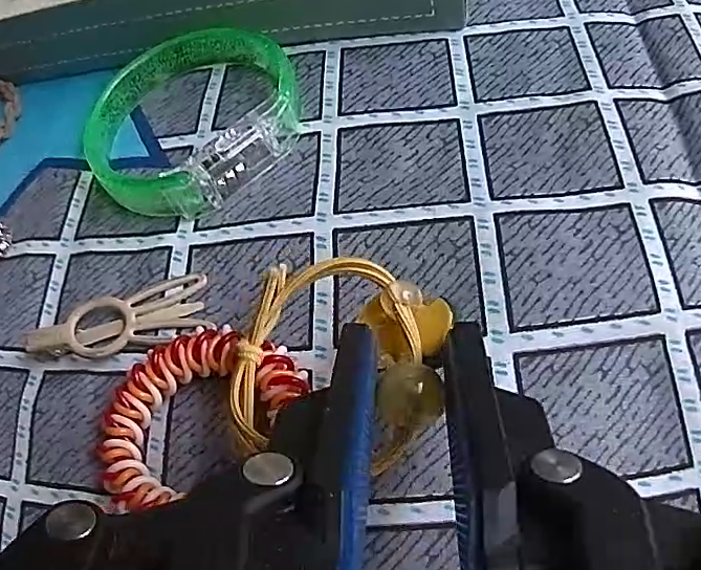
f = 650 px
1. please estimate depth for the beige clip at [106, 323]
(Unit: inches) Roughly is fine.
About 7 inches
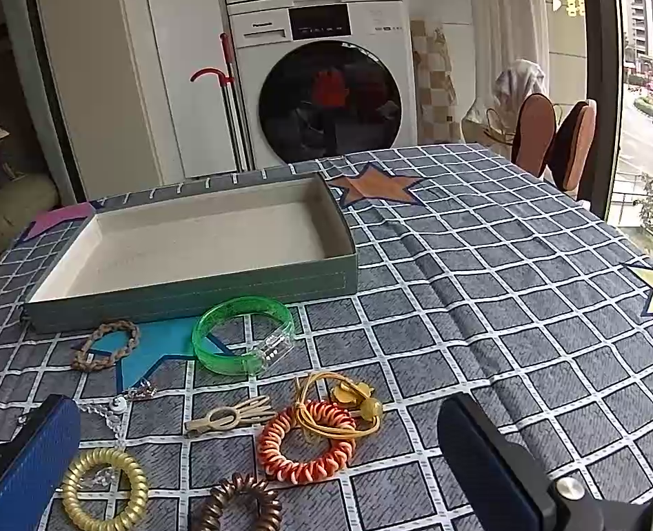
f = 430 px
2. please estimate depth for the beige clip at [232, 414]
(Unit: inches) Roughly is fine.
About 10 inches
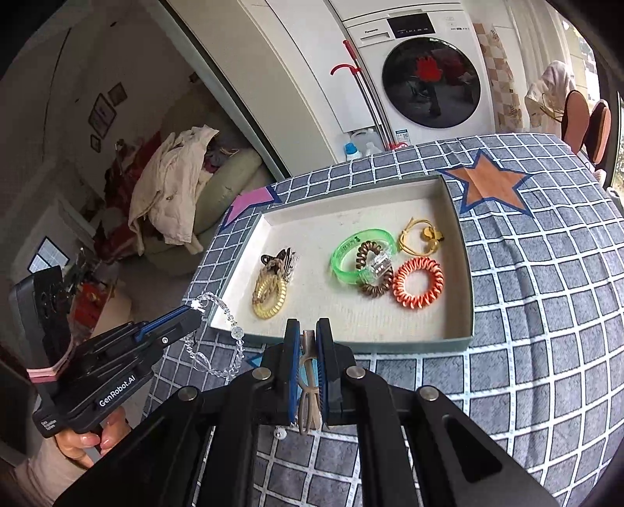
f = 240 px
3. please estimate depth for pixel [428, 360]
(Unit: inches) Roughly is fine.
About 7 inches
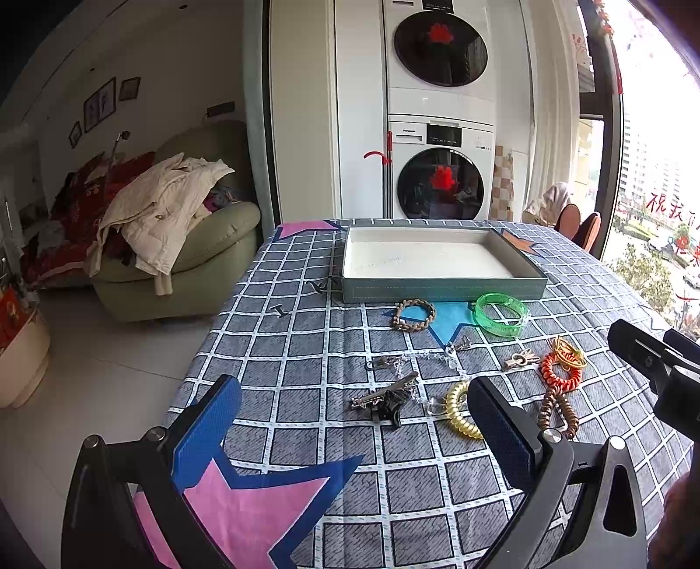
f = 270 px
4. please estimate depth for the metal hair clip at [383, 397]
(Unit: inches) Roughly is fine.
About 8 inches
